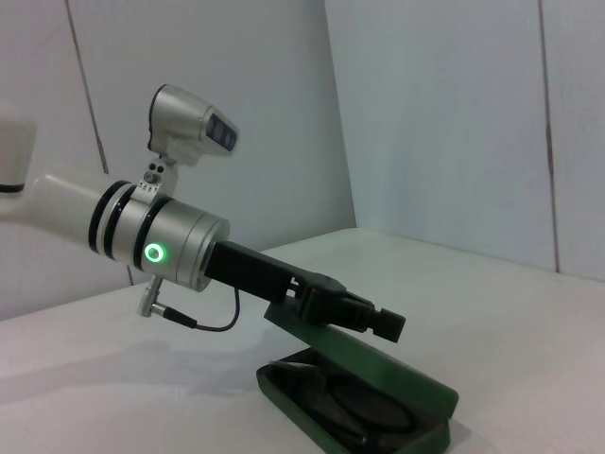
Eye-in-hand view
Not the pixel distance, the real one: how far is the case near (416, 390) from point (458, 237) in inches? 16.1 in
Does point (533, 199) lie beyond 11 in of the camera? Yes
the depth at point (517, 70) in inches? 23.8 in
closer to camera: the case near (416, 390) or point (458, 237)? The case near (416, 390)
